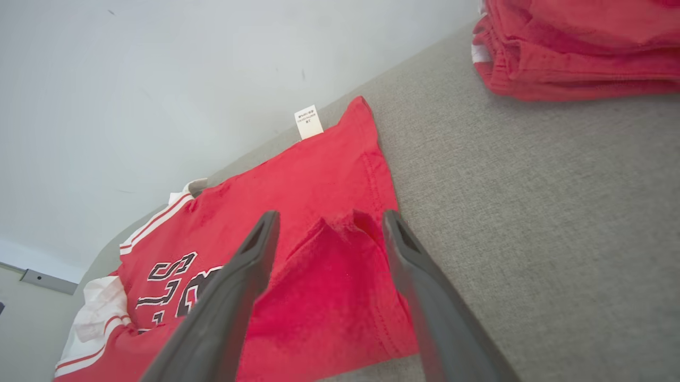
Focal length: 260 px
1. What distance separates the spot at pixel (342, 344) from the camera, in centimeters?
13.8 centimeters
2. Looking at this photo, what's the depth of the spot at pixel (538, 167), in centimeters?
14.3 centimeters
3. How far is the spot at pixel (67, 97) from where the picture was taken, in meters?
0.446 meters
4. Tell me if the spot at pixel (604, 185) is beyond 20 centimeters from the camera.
no
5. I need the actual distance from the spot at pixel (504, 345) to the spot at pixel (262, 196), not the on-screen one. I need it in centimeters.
21.6 centimeters
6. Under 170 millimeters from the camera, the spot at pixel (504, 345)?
yes
